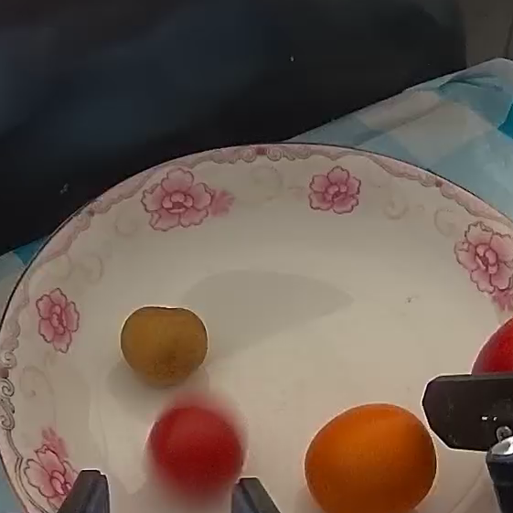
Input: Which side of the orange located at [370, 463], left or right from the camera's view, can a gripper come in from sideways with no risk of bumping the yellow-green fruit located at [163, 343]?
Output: right
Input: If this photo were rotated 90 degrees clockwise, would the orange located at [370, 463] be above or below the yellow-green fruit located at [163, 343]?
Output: below
